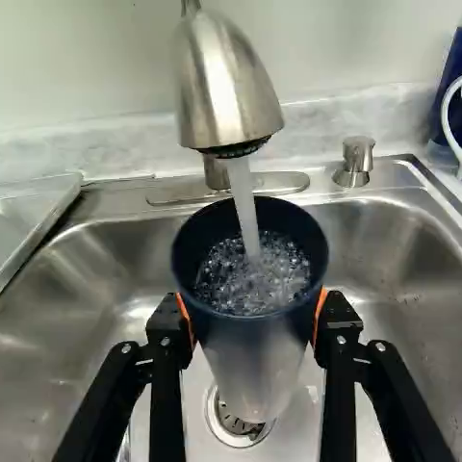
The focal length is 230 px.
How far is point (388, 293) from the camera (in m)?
0.379
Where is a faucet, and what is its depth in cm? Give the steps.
Position in the image: (352, 173)
Endpoints: (344, 159), (372, 166)
Size in the image = √((372 - 344)² + (166 - 159)²) = 29 px
Real size ≈ 3.9 cm
Depth = focal length × real size / size in the image = 230 × 3.9 / 29 = 30.9 cm
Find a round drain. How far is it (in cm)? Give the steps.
Position in the image: (235, 432)
Endpoints: (205, 406), (261, 439)
Size in the image = √((261 - 205)² + (439 - 406)²) = 65 px
Real size ≈ 9.2 cm
Depth = focal length × real size / size in the image = 230 × 9.2 / 65 = 32.6 cm
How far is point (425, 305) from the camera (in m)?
0.303
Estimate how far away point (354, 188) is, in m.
0.337
